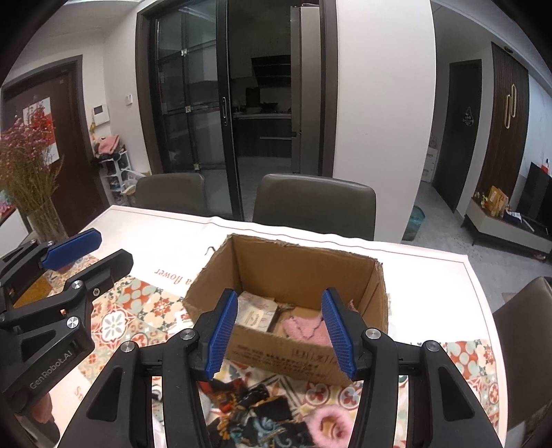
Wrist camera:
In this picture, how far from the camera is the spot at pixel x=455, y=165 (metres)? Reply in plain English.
The camera sees the spot at pixel x=455, y=165 at a depth of 1.997 m.
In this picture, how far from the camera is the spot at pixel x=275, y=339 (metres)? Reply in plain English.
The camera sees the spot at pixel x=275, y=339 at a depth of 0.195 m.
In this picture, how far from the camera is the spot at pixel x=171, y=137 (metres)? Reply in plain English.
The camera sees the spot at pixel x=171, y=137 at a depth of 1.519 m.
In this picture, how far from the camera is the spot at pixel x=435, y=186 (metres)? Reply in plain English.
The camera sees the spot at pixel x=435, y=186 at a depth of 2.587 m.
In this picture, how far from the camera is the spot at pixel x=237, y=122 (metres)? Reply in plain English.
The camera sees the spot at pixel x=237, y=122 at a depth of 3.037 m.
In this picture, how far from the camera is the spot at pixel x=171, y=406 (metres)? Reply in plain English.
The camera sees the spot at pixel x=171, y=406 at a depth of 0.040 m.
